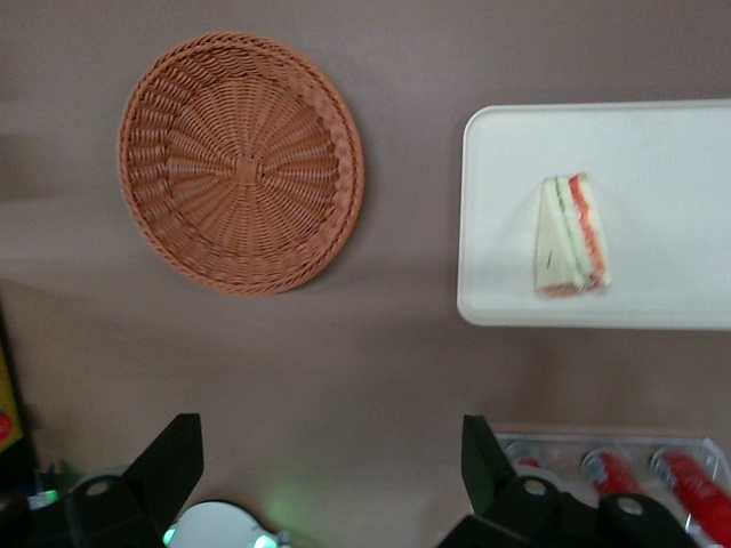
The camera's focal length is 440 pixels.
* **the surface at [706, 139] depth from viewpoint:** 19.6 inches.
* **the surface at [21, 160] z distance from camera:** 23.0 inches.
* **which nearer the surface at [214, 153] or the surface at [382, 501]:** The surface at [214, 153].
* **depth to the surface at [95, 337]:** 25.4 inches.
* **real distance the surface at [382, 501] to the surface at [41, 78]:** 29.2 inches.
